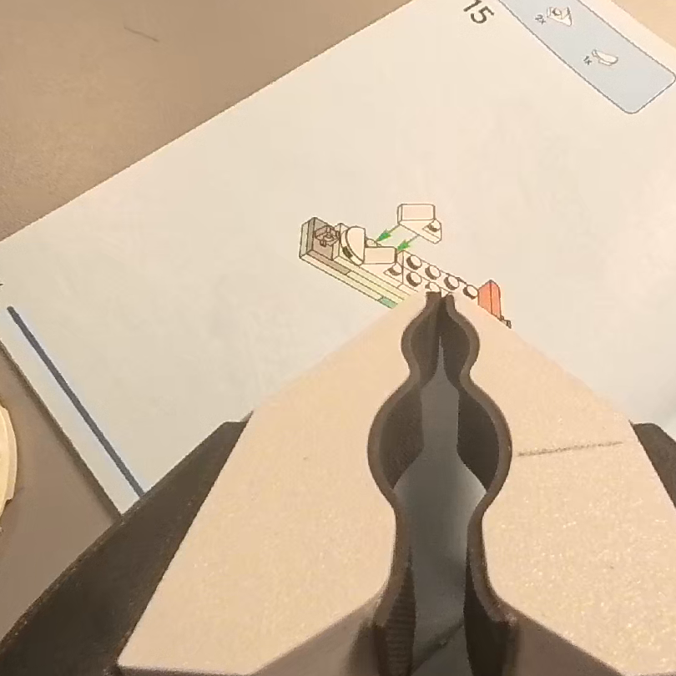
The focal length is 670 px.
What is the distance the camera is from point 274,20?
18.1 centimetres

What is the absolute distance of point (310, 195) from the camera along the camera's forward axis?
6.49 inches

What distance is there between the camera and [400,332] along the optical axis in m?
0.118

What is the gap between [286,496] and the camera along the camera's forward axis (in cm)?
8.6

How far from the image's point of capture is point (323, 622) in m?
0.069

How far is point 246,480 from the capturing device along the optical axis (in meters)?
0.089

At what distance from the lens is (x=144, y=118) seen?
0.173 meters

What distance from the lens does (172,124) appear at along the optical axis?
17.2 cm
